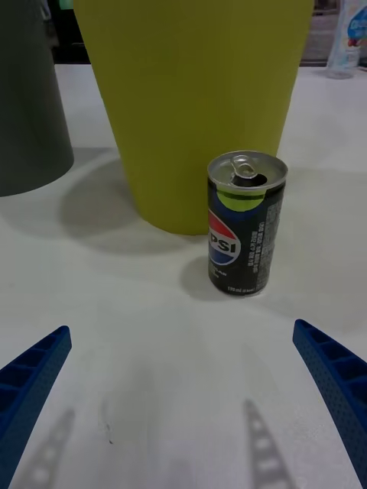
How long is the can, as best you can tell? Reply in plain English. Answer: Measured end to end, the can is approximately 111 millimeters.
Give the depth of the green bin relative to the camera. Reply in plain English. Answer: From where the picture was taken, the green bin is about 211 millimeters away.
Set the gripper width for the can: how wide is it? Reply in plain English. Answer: A grasp on the can requires a jaw opening of about 48 millimeters.
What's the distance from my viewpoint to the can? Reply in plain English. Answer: The can has a depth from the camera of 195 millimeters.
